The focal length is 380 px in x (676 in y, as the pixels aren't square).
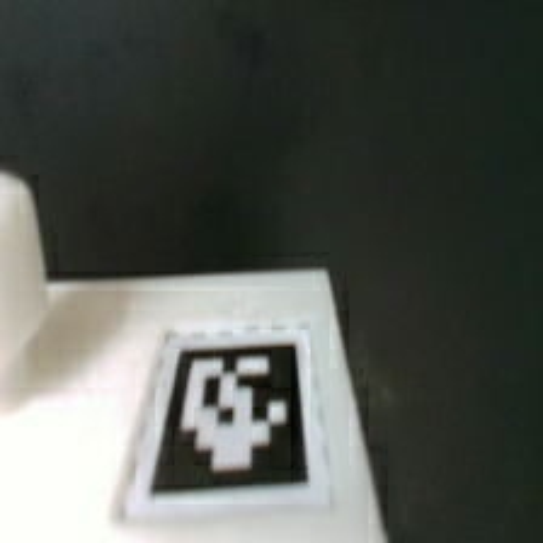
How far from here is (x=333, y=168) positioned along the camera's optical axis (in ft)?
0.405

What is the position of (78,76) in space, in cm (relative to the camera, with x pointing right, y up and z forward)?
(-5.8, 3.2, 11.4)

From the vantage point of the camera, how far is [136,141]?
0.119m

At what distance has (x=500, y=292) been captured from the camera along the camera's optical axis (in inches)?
5.36

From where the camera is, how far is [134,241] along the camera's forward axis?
0.126 metres

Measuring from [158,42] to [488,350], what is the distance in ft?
0.420

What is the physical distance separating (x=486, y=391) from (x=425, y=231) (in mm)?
46

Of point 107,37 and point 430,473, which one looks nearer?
point 107,37

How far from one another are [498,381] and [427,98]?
6.9cm

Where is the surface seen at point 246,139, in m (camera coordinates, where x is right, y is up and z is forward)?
(-0.009, 0.023, 0.120)

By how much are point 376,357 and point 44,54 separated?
12.0cm

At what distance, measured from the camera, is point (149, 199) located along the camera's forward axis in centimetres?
12.3

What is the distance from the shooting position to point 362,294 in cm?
13.4

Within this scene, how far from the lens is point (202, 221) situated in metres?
0.125

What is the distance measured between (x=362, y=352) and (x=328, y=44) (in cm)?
6.2

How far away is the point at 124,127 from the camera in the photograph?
4.64 inches

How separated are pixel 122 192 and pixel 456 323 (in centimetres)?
11.8

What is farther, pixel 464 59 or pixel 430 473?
pixel 430 473

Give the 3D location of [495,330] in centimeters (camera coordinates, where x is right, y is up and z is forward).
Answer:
(8.0, -1.3, 13.9)

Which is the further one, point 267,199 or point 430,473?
point 430,473

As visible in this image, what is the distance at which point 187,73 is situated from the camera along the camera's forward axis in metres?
0.115
